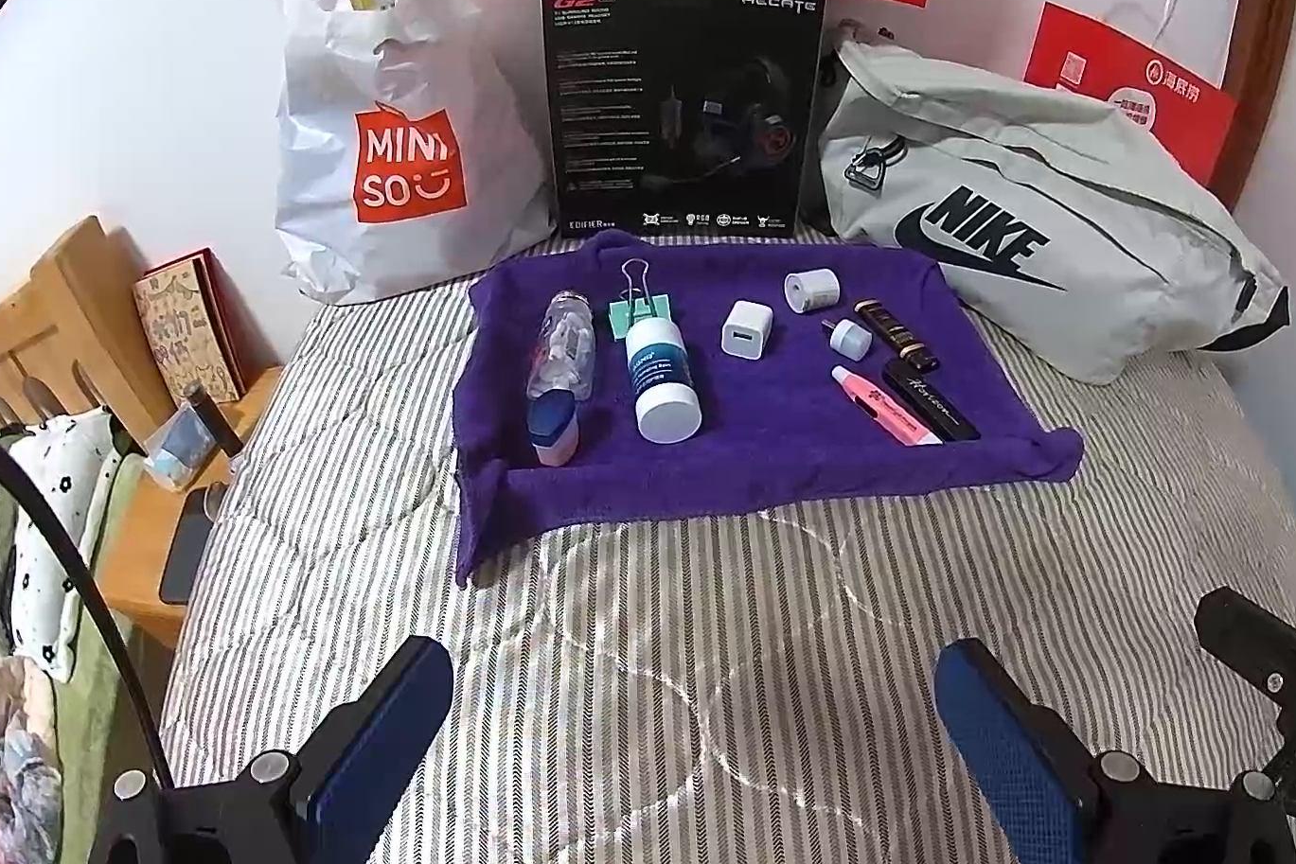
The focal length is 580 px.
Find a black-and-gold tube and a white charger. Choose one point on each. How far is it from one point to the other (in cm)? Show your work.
Black-and-gold tube: at (896, 333), depth: about 39.3 cm
White charger: at (747, 327), depth: about 36.6 cm
Offset in the image plane: about 11.1 cm
Depth offset = 39.3 - 36.6 = 2.7 cm
Straight-line distance = sqrt(offset in the image plane^2 + depth offset^2) = sqrt(11.1^2 + 2.7^2) = 11.4 cm
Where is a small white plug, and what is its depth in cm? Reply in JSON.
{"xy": [846, 338], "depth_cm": 37.3}
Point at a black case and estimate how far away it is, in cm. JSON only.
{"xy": [931, 410], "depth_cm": 34.8}
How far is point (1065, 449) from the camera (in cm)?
31.0
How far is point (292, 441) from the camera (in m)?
0.342
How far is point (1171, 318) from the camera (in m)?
0.312
